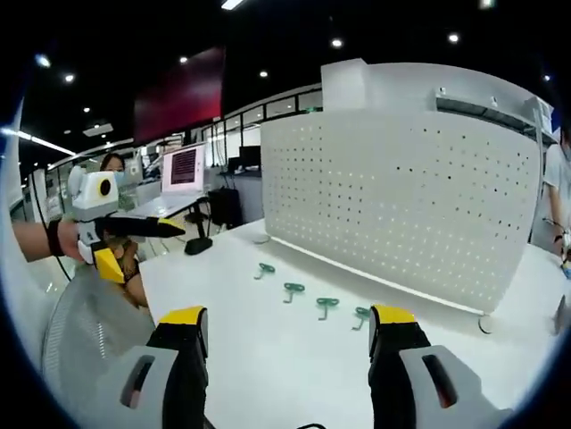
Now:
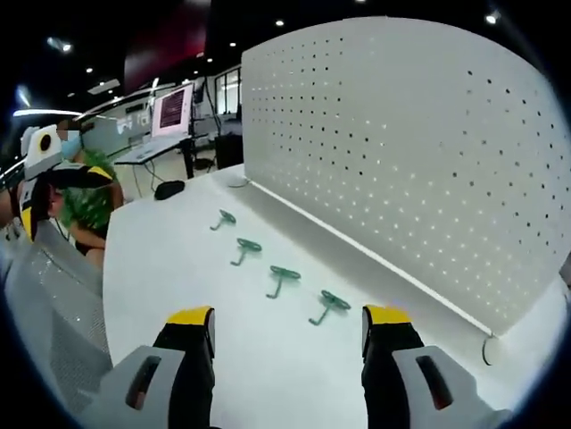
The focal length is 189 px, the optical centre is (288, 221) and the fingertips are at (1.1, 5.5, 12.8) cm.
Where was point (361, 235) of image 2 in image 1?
[365, 266]
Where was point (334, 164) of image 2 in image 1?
[337, 212]
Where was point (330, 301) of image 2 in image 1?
[362, 314]
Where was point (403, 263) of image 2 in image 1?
[402, 279]
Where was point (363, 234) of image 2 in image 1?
[366, 265]
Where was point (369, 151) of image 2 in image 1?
[363, 196]
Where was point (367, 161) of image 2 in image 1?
[362, 204]
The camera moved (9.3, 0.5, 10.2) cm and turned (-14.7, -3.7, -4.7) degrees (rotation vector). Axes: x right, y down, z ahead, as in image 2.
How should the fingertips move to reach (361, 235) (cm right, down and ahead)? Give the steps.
Match in image 1: (365, 266)
Lens distortion: too large to triangulate
Depth ≈ 29.6 cm
Right of the camera ≈ 12.2 cm
Down from the camera ≈ 2.4 cm
Offset = (right, down, depth) - fingertips = (12.2, 2.4, 29.6) - (1.1, 5.5, 12.8) = (11.1, -3.1, 16.8) cm
Between the fingers? no
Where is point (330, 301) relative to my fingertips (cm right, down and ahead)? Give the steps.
Match in image 1: (362, 314)
Lens distortion: too large to triangulate
Depth ≈ 22.1 cm
Right of the camera ≈ 5.4 cm
Down from the camera ≈ 10.3 cm
Offset = (right, down, depth) - fingertips = (5.4, 10.3, 22.1) - (1.1, 5.5, 12.8) = (4.3, 4.8, 9.3) cm
Between the fingers? no
